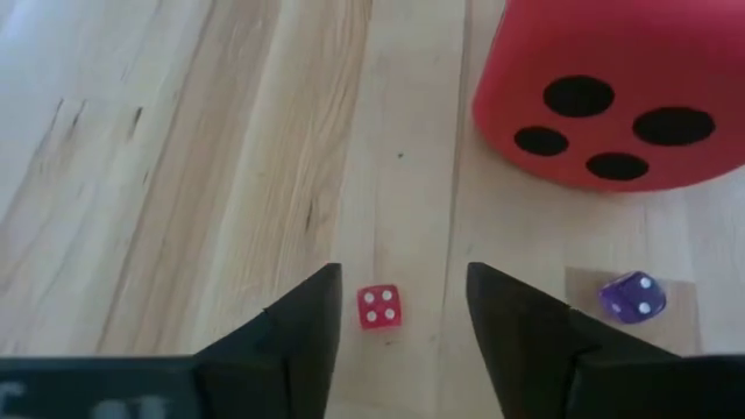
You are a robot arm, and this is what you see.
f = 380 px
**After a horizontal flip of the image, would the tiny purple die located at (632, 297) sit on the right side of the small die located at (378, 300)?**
no

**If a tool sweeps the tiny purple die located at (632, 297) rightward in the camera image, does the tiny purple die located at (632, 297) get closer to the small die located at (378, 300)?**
no

